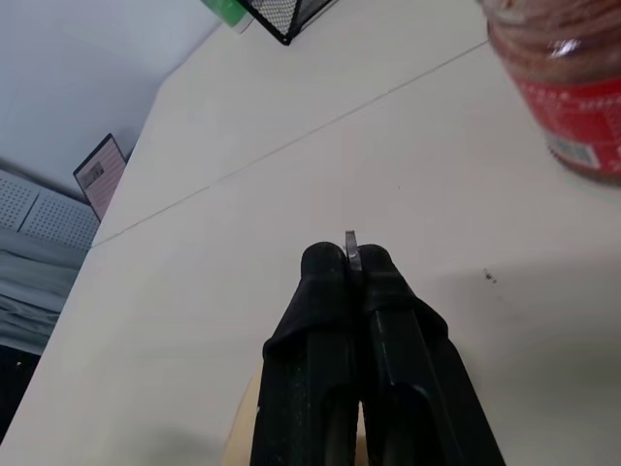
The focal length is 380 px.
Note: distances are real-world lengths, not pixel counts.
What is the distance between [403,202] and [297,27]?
267mm

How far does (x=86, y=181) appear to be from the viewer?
105.9cm

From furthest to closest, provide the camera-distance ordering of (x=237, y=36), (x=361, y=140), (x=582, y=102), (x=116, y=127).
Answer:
(x=116, y=127) > (x=237, y=36) > (x=361, y=140) > (x=582, y=102)

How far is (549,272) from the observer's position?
129 millimetres

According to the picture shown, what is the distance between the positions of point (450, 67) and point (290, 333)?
0.19 metres

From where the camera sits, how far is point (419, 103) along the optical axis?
8.31 inches

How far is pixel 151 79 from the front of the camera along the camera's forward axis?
30.18 inches

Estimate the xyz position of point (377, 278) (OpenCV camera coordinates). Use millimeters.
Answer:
(14, 9, 77)

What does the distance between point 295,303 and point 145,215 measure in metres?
0.47

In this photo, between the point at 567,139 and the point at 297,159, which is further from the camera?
the point at 297,159

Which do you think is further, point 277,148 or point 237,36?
point 237,36

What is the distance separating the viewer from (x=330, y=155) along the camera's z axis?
248mm

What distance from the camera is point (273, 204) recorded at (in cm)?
27.2

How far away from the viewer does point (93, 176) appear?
40.43 inches

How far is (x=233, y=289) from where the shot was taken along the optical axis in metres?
0.26

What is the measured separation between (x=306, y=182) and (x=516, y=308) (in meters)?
0.15

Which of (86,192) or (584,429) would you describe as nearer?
(584,429)

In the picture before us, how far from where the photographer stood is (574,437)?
106mm

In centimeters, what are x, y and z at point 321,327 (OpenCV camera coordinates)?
(0.2, 1.6, 6.4)

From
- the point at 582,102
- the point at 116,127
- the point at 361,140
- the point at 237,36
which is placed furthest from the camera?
the point at 116,127

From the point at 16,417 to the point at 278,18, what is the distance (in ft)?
2.04

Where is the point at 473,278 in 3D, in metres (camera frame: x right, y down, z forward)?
(0.064, 0.017, 0.146)

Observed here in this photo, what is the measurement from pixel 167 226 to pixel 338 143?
24.0 centimetres
